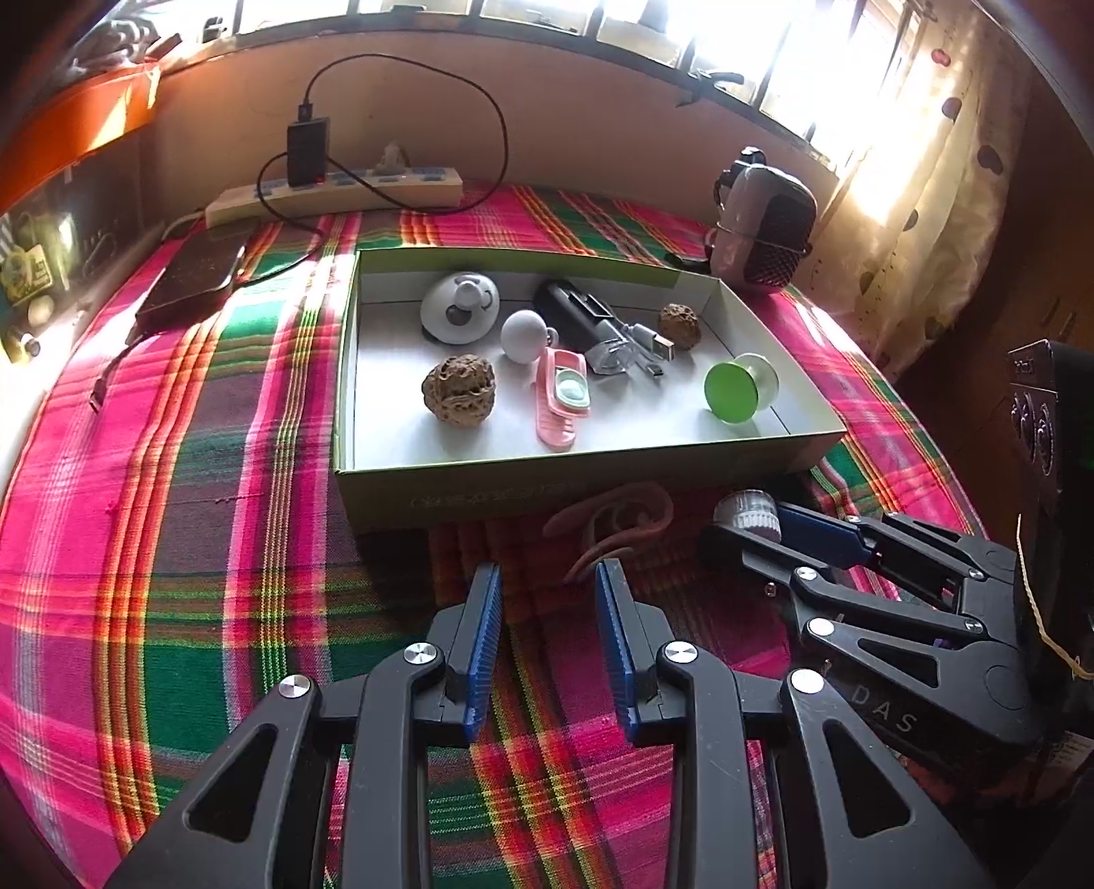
Give me the direct distance from the power strip at column 423, row 187 to the walnut at column 457, row 390. Give it in m. Roughly is fine. Format: JSON Answer: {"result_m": 0.29}
From where this photo was taken, how far away is the white round gadget at column 461, row 307 in m? Roughly is fine. Format: JSON Answer: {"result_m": 0.19}
How much is the width of the walnut at column 457, row 390 in m? Roughly is fine. Format: JSON Answer: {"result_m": 0.03}
